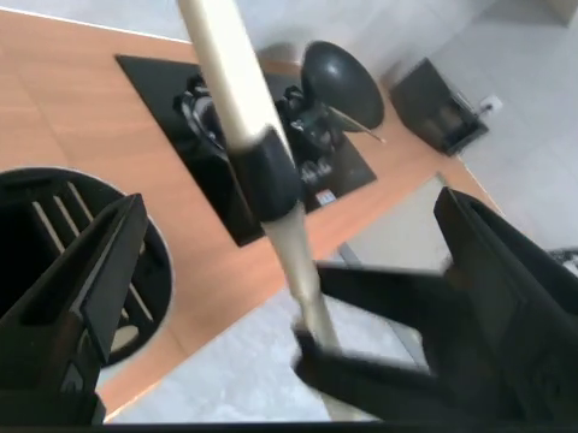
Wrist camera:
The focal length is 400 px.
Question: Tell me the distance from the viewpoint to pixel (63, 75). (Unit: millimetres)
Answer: 551

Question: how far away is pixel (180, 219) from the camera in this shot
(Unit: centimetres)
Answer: 54.0

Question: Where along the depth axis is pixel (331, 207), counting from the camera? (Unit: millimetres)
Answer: 820

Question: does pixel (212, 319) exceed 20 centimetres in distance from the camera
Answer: Yes

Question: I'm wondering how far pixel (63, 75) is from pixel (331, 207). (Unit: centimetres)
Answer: 53.2

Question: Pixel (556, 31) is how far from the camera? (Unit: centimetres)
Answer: 132.2

